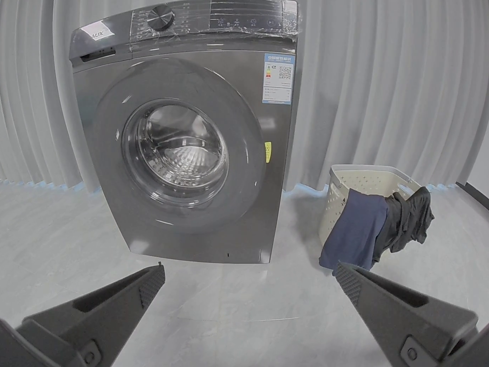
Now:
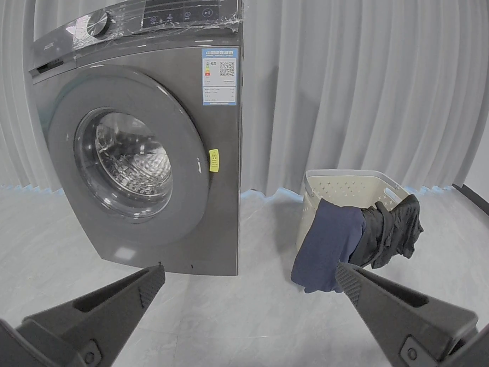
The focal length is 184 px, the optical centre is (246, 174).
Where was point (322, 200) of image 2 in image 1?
[351, 190]
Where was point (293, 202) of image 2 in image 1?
[311, 197]
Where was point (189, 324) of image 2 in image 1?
[227, 310]
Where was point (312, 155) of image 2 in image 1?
[329, 152]
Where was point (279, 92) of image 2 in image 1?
[302, 93]
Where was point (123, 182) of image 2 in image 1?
[166, 174]
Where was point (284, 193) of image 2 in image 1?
[302, 188]
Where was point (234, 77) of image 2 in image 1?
[290, 80]
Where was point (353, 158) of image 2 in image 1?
[366, 156]
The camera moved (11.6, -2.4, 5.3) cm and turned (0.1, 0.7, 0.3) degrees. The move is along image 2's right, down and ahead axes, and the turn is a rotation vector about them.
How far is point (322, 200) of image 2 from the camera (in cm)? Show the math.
In image 1: (351, 190)
Lens distortion: too large to triangulate
Depth by eye ≈ 49.2 cm
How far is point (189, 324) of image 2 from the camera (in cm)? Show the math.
In image 1: (227, 310)
Lens distortion: too large to triangulate
Depth by eye ≈ 47.3 cm
